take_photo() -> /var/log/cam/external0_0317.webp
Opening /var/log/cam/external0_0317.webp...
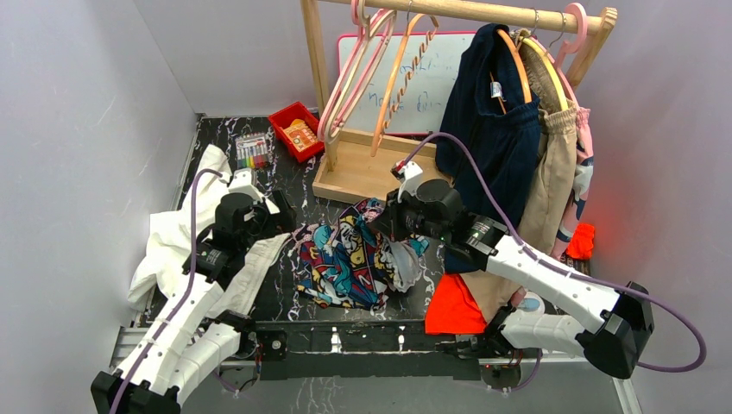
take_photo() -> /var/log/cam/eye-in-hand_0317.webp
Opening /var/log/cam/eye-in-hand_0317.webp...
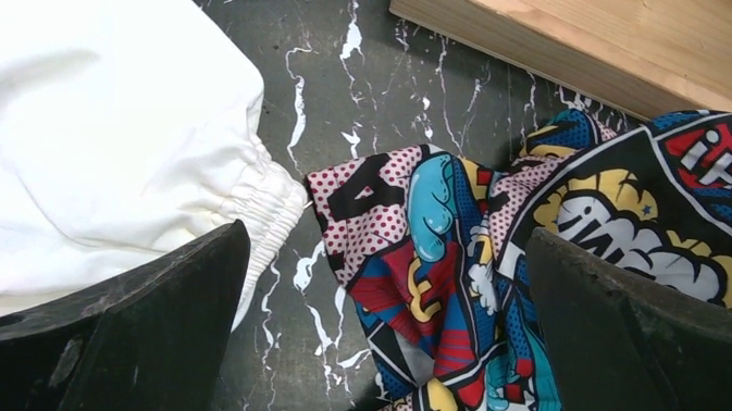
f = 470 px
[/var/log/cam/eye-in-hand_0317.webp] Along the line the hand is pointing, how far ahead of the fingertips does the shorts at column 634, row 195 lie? 0.078 m
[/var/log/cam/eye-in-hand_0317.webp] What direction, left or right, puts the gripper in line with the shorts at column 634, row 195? Right
